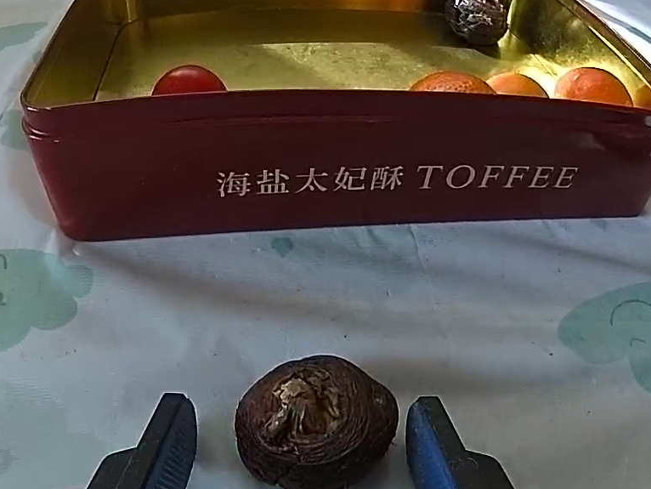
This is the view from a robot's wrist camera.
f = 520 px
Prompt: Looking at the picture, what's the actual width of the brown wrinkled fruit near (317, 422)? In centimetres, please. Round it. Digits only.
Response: 3

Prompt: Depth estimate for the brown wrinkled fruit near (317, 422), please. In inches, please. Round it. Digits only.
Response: 4

